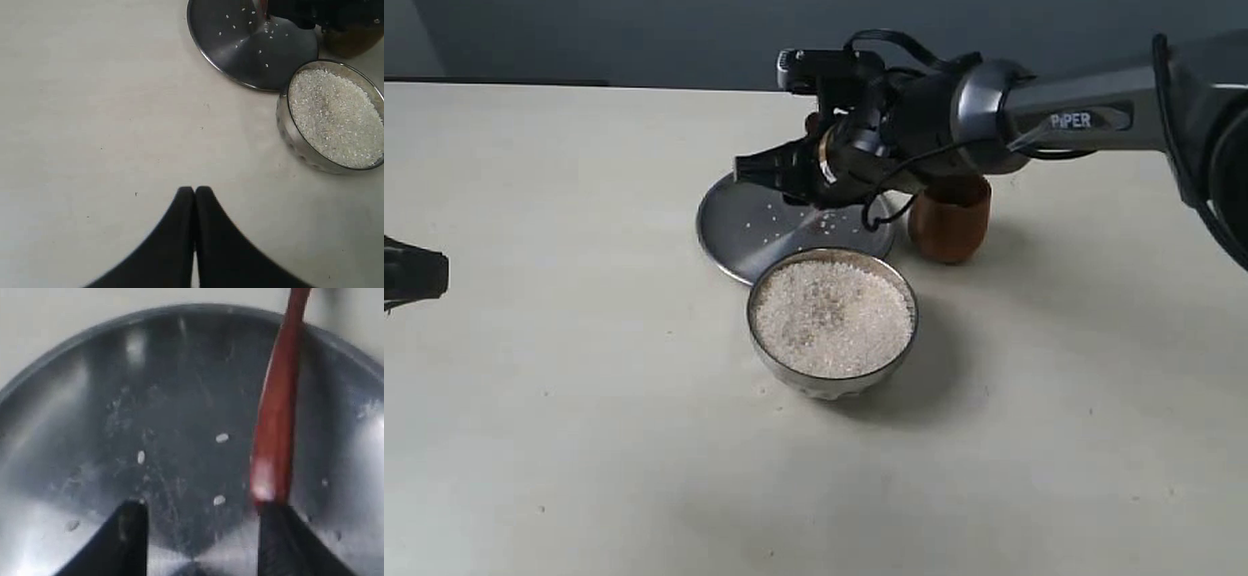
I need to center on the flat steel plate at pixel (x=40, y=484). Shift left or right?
left
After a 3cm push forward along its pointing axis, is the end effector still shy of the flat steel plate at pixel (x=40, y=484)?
yep
